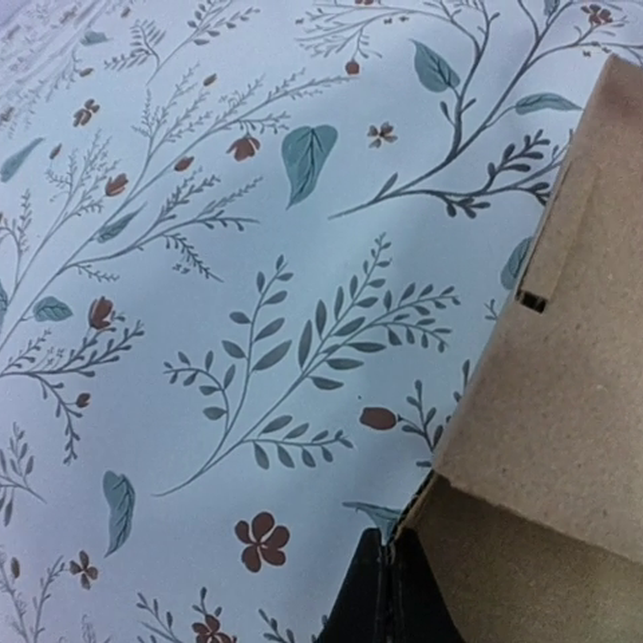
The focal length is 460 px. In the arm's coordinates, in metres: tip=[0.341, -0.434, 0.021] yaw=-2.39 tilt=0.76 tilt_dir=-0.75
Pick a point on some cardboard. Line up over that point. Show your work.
Cardboard: pixel (623, 492)
Going straight down, the gripper lands at: (394, 537)
Error right in the image ≈ 0.043 m
Error up in the image ≈ 0.013 m
Image right, in the arm's axes = (cos(yaw), sin(yaw)) = (cos(-2.39), sin(-2.39)) = (-0.731, -0.683)
Image up, in the arm's axes = (-sin(yaw), cos(yaw)) = (0.683, -0.731)
Move = error right · image right + error up · image up = 0.043 · (-0.731, -0.683) + 0.013 · (0.683, -0.731) = (-0.023, -0.039) m
New position = tip + move = (0.341, -0.434) + (-0.023, -0.039) = (0.318, -0.473) m
Length of the move = √((-0.023)² + (-0.039)²) = 0.045 m
Lined up before the move (within 0.02 m)? 0.045 ≥ 0.02, so no
